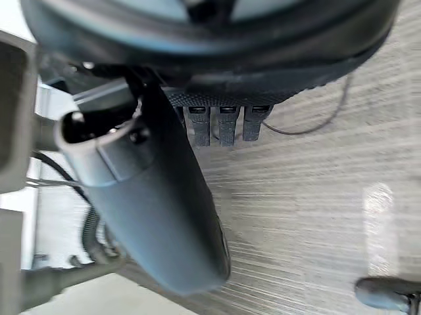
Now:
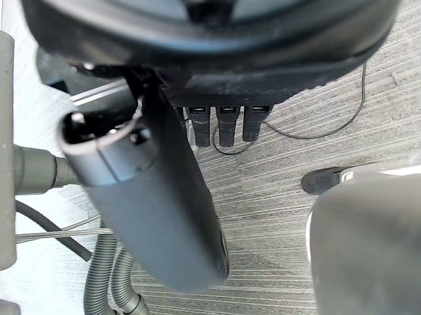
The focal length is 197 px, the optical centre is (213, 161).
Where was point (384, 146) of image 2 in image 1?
[354, 149]
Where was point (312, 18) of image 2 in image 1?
on the gripper
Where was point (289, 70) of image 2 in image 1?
on the gripper
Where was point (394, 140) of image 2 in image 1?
[364, 144]
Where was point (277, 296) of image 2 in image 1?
[243, 264]
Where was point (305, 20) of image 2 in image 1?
on the gripper
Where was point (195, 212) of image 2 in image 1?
on the gripper
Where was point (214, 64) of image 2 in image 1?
on the gripper
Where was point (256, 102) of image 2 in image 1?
on the gripper
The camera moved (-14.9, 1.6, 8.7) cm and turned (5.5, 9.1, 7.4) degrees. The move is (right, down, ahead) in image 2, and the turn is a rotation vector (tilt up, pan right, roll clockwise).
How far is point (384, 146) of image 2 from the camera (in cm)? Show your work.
Match in image 1: (354, 149)
Lens distortion: small
With the camera's turn undone = (354, 149) rotated by (-5.5, -9.1, -7.4) degrees = (309, 154)
Parallax in x = 309 - 384 = -75 px
Pixels from centre = 309 - 213 = 96 px
Depth = (focal length * move right - pixels from centre * move ahead) / parallax = (197 * (-14.9) - 96 * 8.7) / (-75) = (-2935.3 - 835.2) / (-75) = -3770.5 / (-75) = 50.3 cm
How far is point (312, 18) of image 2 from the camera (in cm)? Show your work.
Match in image 1: it moves with the camera, so can't triangulate
Depth ≈ 4.1 cm
